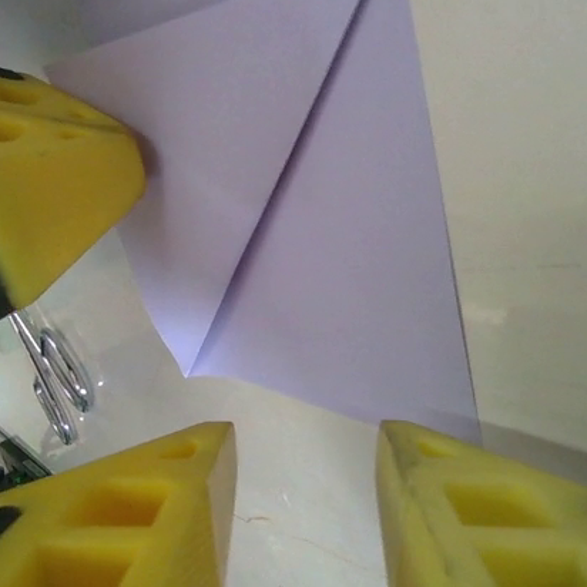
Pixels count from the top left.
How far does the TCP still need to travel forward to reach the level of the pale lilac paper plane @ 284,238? The pale lilac paper plane @ 284,238 is 4 cm ahead.
